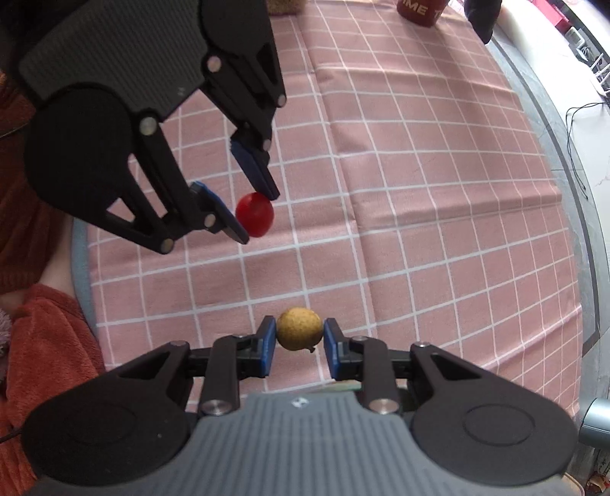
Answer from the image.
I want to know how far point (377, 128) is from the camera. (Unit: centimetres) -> 26.0 centimetres
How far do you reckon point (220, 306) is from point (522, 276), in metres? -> 0.319 metres
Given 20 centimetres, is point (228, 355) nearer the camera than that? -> yes
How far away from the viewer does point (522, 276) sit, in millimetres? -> 253 millimetres
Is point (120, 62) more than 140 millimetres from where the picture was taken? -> no
